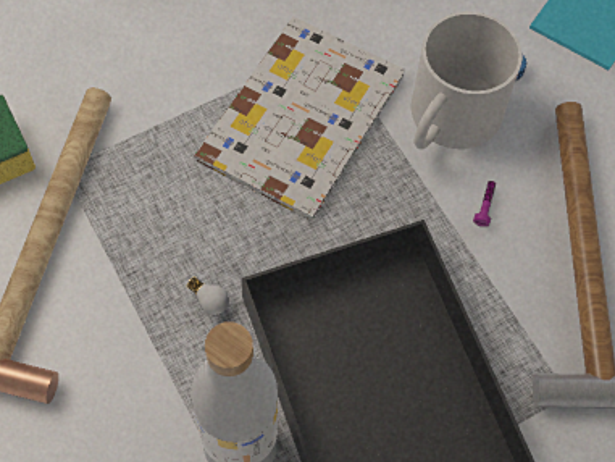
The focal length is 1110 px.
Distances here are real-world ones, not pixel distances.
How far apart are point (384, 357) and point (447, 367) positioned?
0.173 ft

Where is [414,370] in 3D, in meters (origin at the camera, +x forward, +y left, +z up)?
(0.926, -0.089, -0.116)

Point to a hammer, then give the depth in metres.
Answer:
(26, 278), 0.932 metres

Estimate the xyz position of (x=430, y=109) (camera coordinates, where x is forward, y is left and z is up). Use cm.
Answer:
(94.8, -10.5, 10.5)

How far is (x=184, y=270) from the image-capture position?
965mm

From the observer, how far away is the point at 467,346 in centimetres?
92.4

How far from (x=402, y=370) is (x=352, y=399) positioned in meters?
0.049

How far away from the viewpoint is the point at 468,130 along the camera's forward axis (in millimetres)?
994

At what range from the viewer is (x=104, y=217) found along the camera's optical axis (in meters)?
0.985

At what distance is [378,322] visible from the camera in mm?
944

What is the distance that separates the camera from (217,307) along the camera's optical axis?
92.9cm

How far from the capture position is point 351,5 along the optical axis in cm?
109.4

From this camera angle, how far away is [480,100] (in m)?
0.951

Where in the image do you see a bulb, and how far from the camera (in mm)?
(209, 296), 929 mm
